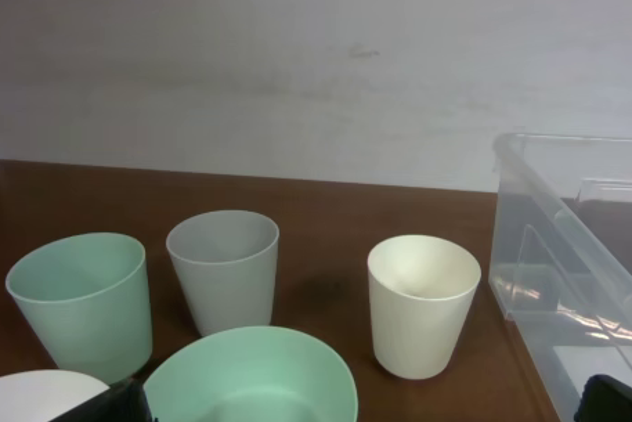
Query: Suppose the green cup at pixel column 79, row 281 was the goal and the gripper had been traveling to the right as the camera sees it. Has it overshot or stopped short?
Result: overshot
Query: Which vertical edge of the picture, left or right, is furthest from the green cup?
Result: right
